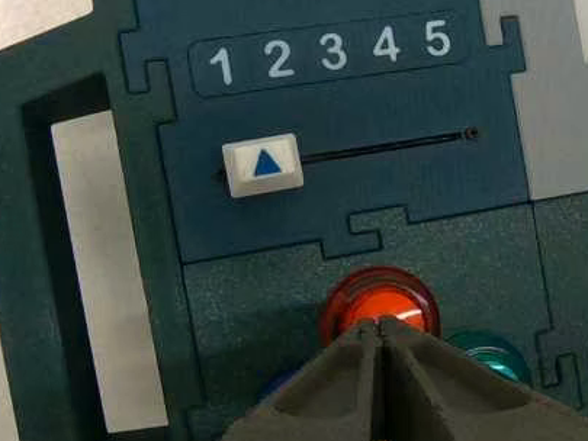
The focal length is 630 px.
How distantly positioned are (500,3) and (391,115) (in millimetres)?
46

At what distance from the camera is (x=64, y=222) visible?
0.575ft

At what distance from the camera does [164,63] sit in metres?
0.167

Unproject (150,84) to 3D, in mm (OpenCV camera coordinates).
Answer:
(-37, -35, 166)

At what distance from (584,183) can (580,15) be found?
5.0 centimetres

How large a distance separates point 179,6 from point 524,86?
98 mm

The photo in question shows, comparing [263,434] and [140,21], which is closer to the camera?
[263,434]

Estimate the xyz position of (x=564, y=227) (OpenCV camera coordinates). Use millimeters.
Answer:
(79, 2, 178)

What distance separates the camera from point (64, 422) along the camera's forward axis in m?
0.163

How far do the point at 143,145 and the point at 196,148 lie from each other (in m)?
0.014

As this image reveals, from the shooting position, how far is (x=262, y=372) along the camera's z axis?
0.167 m

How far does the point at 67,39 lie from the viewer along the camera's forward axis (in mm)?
166

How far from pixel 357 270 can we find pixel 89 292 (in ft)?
0.405

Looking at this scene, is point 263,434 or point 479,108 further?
point 479,108

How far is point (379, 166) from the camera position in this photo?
17.2 cm

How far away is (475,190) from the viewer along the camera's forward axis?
0.574ft

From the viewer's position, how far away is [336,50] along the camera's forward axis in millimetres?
172

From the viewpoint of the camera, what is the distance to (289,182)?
16.3 cm

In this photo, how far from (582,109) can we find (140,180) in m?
0.127

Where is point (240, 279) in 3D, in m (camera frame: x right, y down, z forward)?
(-0.014, 0.016, 0.167)
